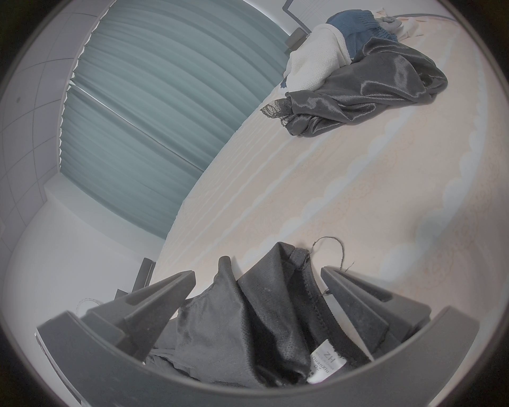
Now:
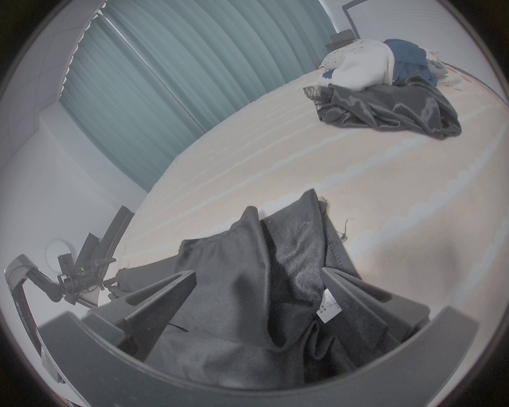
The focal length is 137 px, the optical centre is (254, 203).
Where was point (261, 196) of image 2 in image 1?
[245, 242]
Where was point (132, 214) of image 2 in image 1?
[154, 264]
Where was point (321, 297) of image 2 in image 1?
[308, 361]
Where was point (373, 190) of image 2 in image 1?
[362, 211]
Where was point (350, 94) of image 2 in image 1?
[309, 95]
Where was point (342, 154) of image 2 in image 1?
[319, 171]
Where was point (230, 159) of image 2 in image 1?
[220, 201]
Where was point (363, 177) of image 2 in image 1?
[347, 196]
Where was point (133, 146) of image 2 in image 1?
[141, 201]
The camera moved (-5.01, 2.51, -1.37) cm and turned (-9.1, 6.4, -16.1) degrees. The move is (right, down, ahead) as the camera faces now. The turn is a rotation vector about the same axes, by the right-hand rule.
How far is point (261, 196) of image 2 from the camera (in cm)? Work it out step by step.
In image 1: (245, 242)
Lens distortion: small
Corrected for the turn = (245, 242) rotated by (9.1, -6.4, 16.1) degrees = (223, 214)
Parallax in x = 223 − 261 = -38 px
Pixels from centre = 223 − 254 = -31 px
Depth = (focal length × move right − pixels from centre × move ahead) / parallax = (137 × (-5.01) − (-31) × (-1.37)) / (-38) = (-686.37 − 42.47) / (-38) = -728.84 / (-38) = 19.2 cm
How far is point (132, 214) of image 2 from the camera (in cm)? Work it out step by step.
In image 1: (154, 264)
Lens distortion: too large to triangulate
Estimated depth ≈ 178.2 cm
